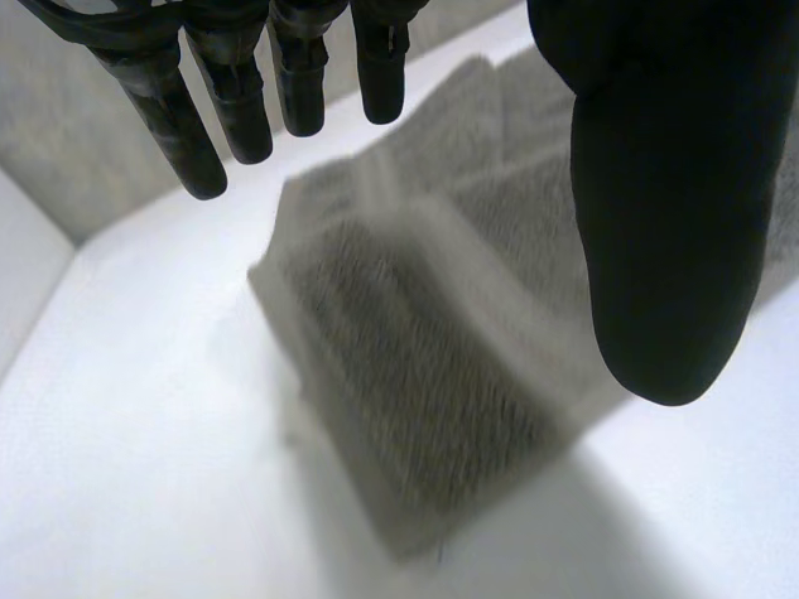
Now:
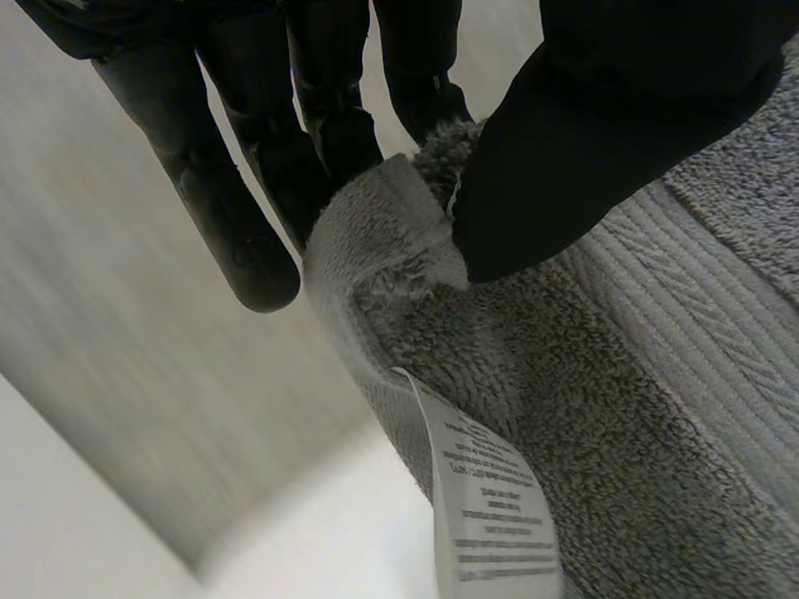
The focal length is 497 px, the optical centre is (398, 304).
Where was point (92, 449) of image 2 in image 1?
out of view
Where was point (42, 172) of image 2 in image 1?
out of view
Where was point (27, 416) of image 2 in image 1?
out of view
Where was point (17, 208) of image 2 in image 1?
out of view
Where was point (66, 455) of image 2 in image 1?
out of view
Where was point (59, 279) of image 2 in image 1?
out of view
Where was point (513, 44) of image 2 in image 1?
out of view
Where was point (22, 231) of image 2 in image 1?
out of view
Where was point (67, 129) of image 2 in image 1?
out of view
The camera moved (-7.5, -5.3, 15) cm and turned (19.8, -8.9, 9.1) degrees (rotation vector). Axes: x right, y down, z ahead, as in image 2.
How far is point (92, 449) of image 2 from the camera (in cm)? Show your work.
In image 1: out of view, so can't triangulate
Depth ≈ 53.9 cm
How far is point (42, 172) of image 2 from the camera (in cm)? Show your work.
In image 1: out of view, so can't triangulate
Depth ≈ 49.5 cm
